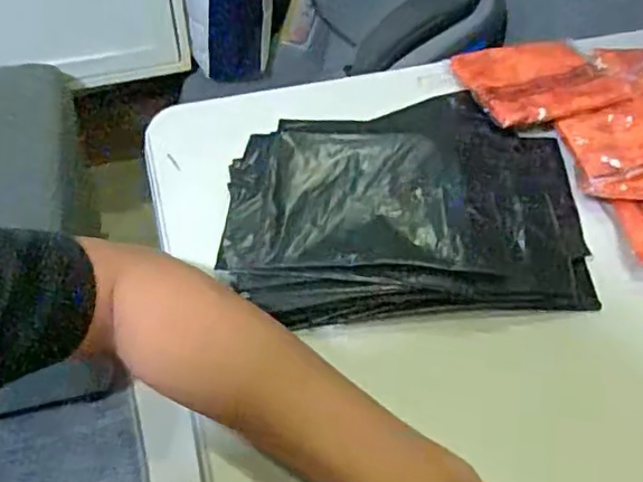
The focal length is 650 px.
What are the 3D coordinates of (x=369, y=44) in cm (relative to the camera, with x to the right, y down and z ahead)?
(9.5, -39.1, 132.7)

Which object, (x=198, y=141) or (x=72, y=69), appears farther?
(x=72, y=69)

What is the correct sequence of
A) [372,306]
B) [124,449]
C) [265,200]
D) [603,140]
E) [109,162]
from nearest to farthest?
[372,306] → [265,200] → [603,140] → [124,449] → [109,162]

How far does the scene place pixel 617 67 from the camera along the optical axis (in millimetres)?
622

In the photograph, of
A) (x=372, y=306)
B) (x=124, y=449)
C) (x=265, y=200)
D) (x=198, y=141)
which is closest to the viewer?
(x=372, y=306)

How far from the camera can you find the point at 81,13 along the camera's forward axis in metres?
1.231

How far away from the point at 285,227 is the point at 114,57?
0.964 meters

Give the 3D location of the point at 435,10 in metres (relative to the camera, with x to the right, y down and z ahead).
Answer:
(0.207, -0.419, 1.222)

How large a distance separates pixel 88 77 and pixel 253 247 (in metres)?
0.985

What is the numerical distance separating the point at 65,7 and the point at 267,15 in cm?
38.8

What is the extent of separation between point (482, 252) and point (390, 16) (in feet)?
3.027

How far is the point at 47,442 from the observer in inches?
44.50

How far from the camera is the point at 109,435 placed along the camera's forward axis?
45.71 inches

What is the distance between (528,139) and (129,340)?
0.385m

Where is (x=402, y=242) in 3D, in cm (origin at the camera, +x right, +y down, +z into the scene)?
(5.7, 0.1, 46.9)

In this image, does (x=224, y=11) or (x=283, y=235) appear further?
(x=224, y=11)

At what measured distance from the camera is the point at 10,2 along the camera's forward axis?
3.872 feet

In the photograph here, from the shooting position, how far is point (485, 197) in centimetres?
49.7

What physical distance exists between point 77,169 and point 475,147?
43.16 inches

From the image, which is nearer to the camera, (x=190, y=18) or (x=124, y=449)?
(x=124, y=449)

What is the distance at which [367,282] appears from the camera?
452 millimetres

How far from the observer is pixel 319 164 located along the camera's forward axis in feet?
1.692

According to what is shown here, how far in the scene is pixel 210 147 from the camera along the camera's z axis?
61.8 centimetres
